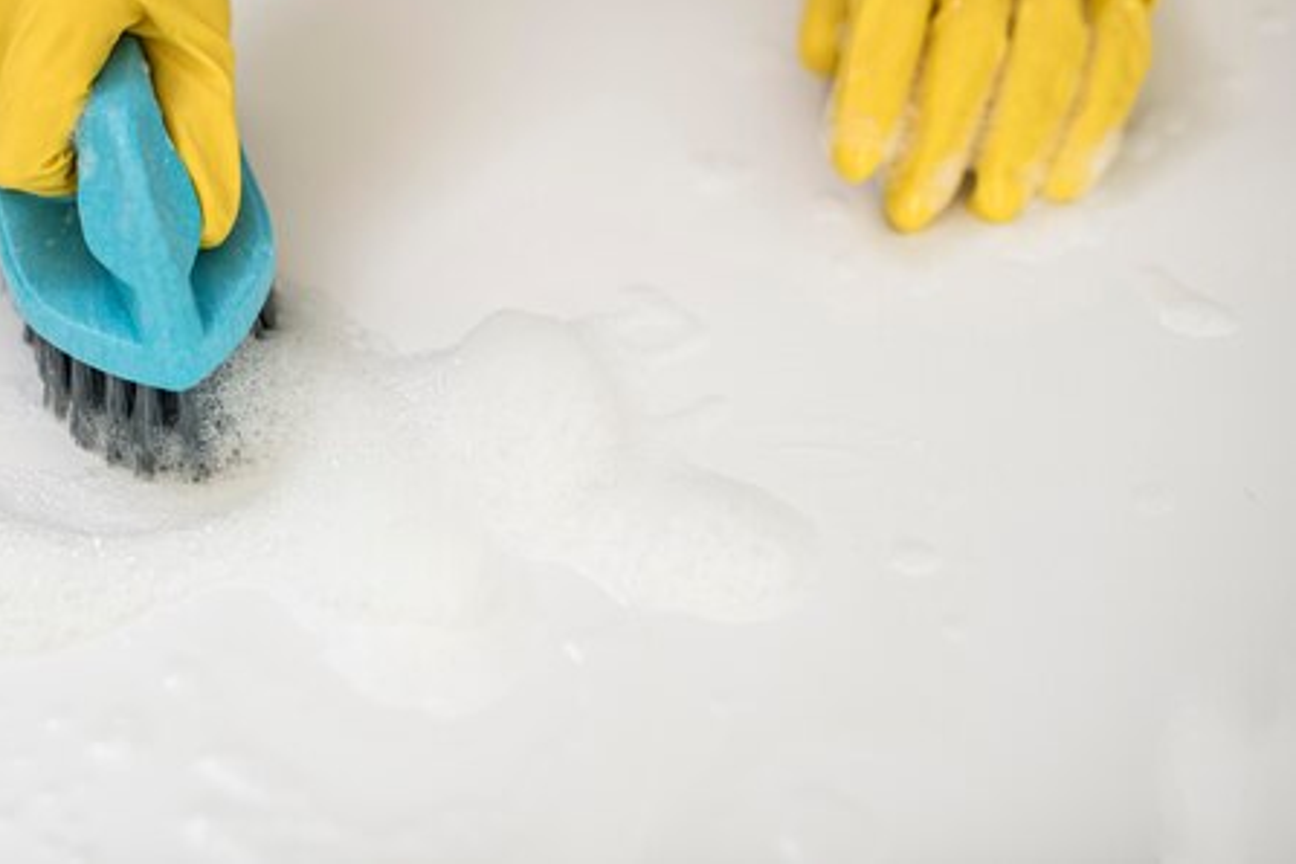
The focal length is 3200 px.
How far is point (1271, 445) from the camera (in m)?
0.818
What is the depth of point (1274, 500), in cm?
80.5
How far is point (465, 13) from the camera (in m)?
0.950
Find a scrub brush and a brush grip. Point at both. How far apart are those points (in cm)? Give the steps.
Scrub brush: pixel (131, 285), depth: about 77.5 cm
Brush grip: pixel (137, 198), depth: about 76.8 cm
Gap in the image plane: about 2.1 cm
Depth gap = 77.5 - 76.8 = 0.7 cm
Straight-line distance = sqrt(gap in the image plane^2 + depth gap^2) = sqrt(2.1^2 + 0.7^2) = 2.2 cm
